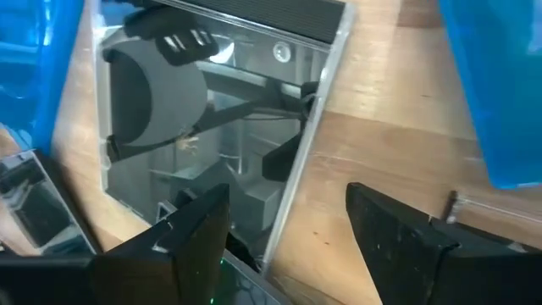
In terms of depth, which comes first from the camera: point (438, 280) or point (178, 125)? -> The closer one is point (438, 280).
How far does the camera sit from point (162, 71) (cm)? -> Roughly 17.3 cm from the viewpoint.
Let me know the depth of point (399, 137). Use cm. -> It's about 11.1 cm away.
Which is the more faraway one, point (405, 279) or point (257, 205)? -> Point (257, 205) is more distant.
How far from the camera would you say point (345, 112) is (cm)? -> 11.9 cm.
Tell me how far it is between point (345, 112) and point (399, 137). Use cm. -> Around 2.4 cm.
